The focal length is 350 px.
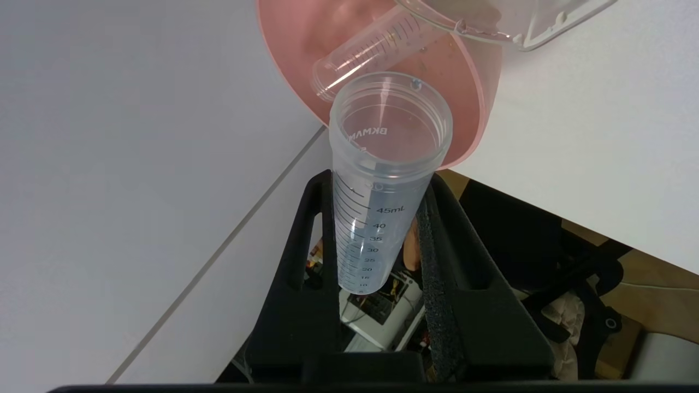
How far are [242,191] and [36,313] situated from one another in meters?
0.182

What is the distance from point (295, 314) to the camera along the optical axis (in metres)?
0.074

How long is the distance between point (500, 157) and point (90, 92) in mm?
306

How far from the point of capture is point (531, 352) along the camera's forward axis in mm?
64

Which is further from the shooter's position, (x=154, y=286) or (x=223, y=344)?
(x=223, y=344)

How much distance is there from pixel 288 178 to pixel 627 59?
326 mm

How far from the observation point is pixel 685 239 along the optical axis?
254mm

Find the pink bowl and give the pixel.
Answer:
[475, 98]

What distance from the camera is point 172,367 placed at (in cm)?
38.5

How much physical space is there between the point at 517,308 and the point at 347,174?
0.187ft

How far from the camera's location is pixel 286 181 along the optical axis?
421 millimetres

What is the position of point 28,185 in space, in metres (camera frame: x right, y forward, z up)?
(-0.188, 0.207, 0.005)

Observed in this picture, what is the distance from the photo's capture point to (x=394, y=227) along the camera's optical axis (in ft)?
0.395

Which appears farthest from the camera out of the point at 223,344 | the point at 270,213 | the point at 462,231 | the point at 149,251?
the point at 223,344

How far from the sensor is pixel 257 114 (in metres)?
0.333

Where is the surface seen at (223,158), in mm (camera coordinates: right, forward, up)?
(-112, 321, 32)

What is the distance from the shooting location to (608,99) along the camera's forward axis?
0.679 ft

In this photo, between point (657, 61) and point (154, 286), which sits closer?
point (657, 61)
